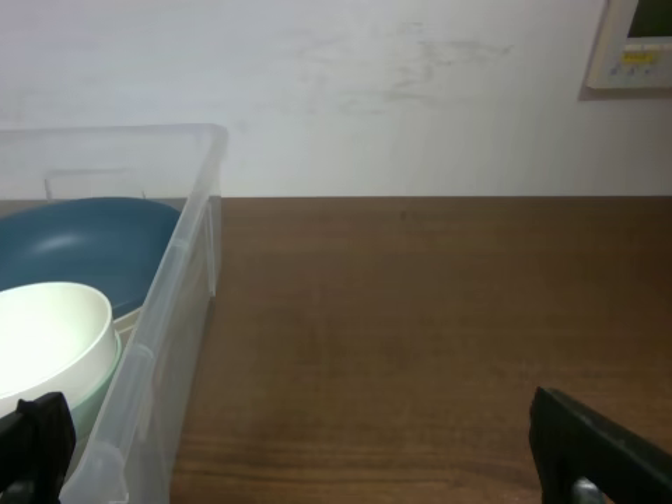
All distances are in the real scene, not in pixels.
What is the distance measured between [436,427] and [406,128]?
0.383 metres

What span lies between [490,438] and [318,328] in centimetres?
15.1

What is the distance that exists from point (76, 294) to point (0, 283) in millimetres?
231

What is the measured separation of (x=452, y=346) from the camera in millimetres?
370

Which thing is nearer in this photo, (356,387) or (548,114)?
(356,387)

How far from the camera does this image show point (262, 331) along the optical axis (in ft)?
1.233

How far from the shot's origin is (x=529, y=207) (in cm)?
60.8

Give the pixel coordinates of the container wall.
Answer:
[175,322]

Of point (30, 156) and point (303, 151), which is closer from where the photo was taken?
point (30, 156)

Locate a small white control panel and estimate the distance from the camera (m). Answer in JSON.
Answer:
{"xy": [667, 41], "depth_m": 0.525}

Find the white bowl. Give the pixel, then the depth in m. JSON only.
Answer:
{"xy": [6, 343], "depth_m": 0.190}

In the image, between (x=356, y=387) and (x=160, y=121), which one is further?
(x=160, y=121)

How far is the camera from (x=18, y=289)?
7.61 inches

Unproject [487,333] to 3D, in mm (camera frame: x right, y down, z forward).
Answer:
(123, 67, 386)

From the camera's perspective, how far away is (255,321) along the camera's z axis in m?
0.386

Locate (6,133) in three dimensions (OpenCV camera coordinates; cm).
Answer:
(-31.3, -11.3, 39.9)

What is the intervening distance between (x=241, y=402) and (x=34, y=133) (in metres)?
0.324

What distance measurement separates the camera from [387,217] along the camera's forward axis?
569mm

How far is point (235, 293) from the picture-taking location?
0.420 meters

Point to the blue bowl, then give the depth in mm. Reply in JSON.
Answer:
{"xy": [30, 259], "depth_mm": 383}

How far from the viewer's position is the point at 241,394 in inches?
12.43
